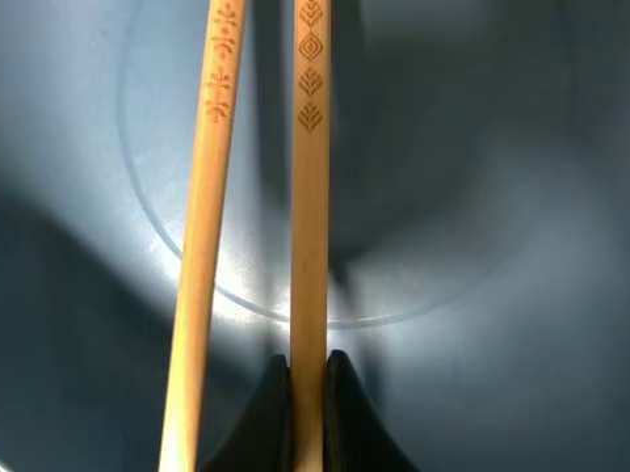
Range to the point at (444, 96), in inches?

4.2

Tell me the distance from the camera to the point at (227, 307). (Unit: inches)

5.0

Can you tell how far the point at (494, 312) is from the camera, in inches?

4.7

Based on this photo, what's the distance between the point at (525, 252) and the point at (227, 307), in inches?

3.3

Distance, the point at (229, 110) to the point at (444, 96), in inches?

2.2

Could you tell me how far apart the point at (494, 312) and the point at (499, 224) really are, in inches?

1.0

Of the point at (229, 110) and the point at (525, 252), which is a longer way from the camera?

point at (525, 252)

